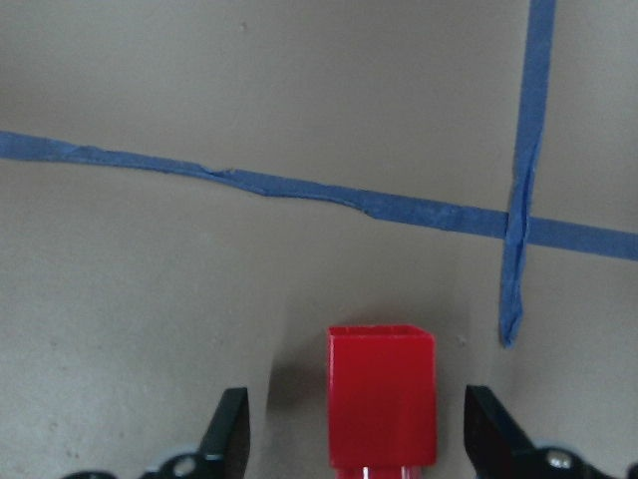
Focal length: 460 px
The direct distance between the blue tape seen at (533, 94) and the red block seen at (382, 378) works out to 4.7 inches.
